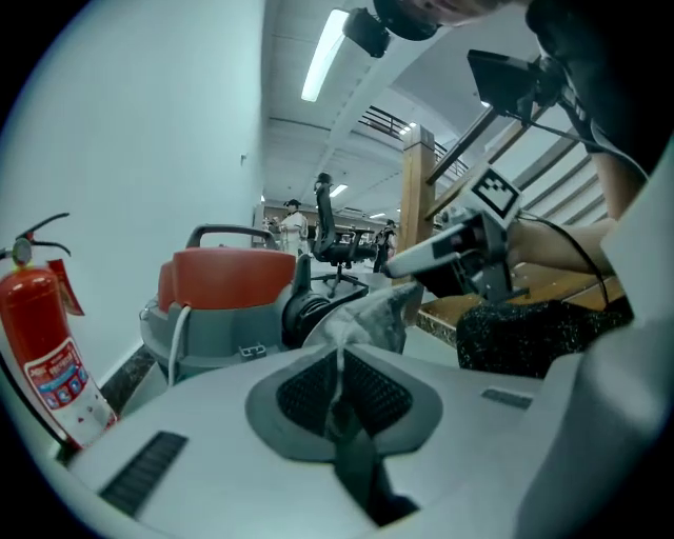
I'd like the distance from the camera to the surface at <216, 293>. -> 0.149 metres
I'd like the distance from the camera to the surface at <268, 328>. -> 0.171 metres
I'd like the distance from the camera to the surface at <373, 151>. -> 2.576 metres
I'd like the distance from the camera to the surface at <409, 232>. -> 0.858 metres
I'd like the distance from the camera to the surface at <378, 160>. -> 2.663 metres
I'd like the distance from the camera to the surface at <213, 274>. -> 0.148 metres
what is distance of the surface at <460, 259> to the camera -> 0.160 metres
